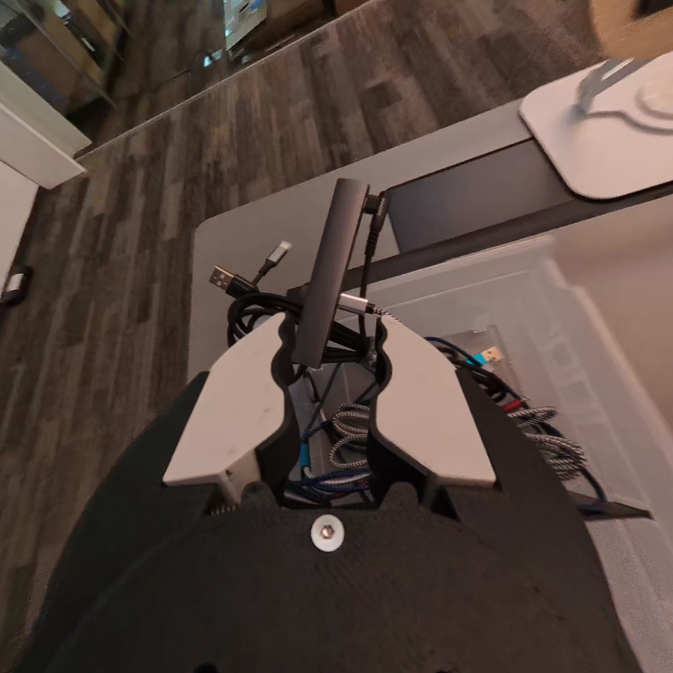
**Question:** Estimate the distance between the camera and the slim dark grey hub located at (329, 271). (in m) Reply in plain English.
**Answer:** I'd say 0.18 meters.

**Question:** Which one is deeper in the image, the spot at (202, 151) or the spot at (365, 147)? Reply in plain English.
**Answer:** The spot at (202, 151) sits farther back.

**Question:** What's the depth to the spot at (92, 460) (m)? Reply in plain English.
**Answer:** 1.26 meters.

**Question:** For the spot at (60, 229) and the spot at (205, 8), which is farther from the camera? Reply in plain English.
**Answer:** It's the spot at (205, 8).

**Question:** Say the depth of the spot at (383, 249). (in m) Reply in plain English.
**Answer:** About 0.31 meters from the camera.

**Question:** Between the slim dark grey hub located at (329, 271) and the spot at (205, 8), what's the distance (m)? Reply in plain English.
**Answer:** My estimate is 4.05 meters.

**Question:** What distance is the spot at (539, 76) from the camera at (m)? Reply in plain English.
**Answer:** I'd estimate 1.21 meters.

